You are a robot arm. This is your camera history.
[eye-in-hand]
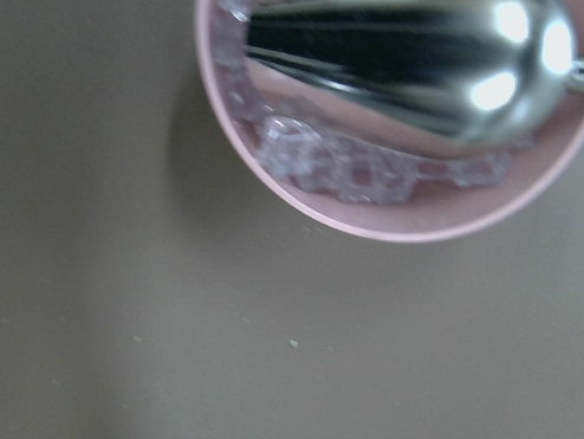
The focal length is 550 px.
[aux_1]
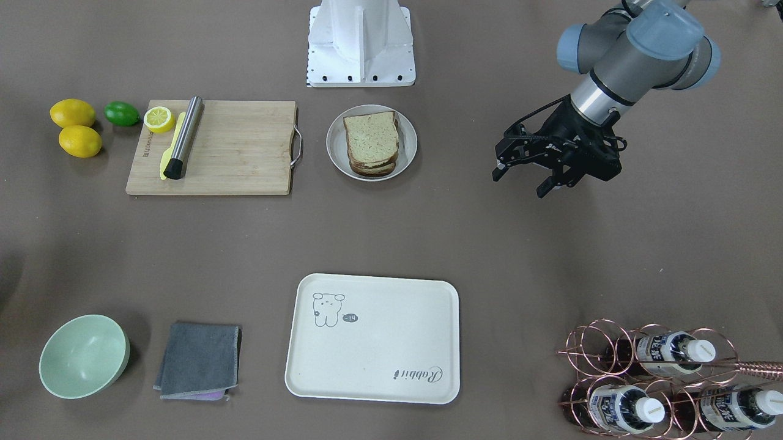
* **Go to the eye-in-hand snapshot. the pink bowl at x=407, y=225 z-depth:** 270 mm
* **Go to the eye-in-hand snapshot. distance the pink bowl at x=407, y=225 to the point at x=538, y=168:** 70 mm
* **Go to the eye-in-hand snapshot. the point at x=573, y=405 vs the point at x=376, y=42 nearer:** the point at x=376, y=42
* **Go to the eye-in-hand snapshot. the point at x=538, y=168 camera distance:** 273 mm
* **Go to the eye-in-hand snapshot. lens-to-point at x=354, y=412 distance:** 357 mm
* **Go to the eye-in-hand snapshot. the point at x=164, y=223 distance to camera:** 325 mm
